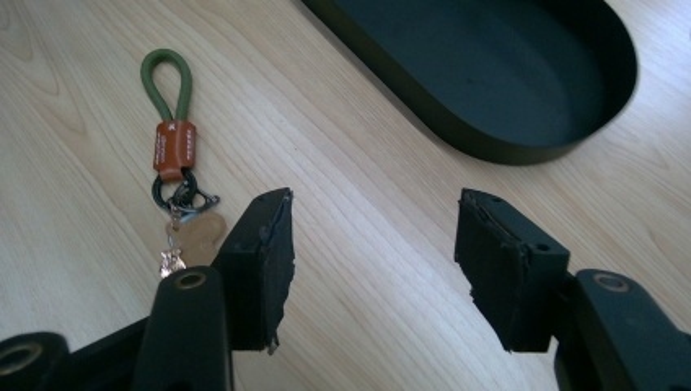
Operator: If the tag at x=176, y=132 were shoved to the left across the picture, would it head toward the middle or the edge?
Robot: the edge
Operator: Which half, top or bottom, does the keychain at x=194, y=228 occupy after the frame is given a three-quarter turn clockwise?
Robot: bottom
